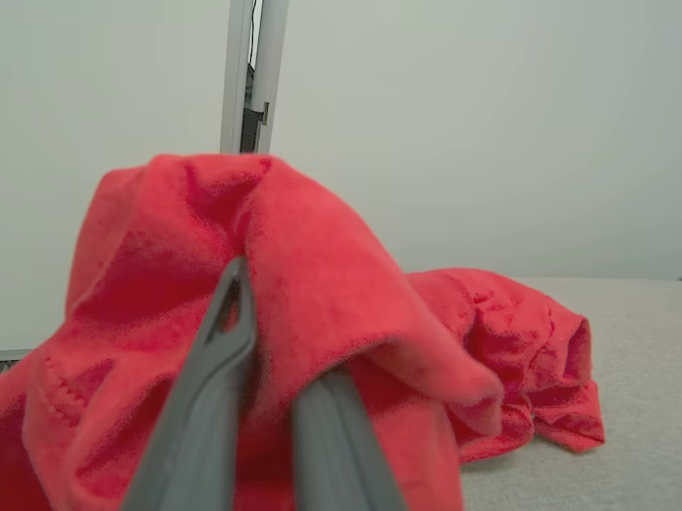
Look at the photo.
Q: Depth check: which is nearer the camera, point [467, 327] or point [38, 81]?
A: point [467, 327]
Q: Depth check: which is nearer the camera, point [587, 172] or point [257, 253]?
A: point [257, 253]
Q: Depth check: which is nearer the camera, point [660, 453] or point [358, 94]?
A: point [660, 453]
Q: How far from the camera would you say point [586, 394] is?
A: roughly 34.0 centimetres
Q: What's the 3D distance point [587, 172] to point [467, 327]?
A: roughly 79.3 centimetres
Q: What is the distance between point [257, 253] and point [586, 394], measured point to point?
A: roughly 32.4 centimetres
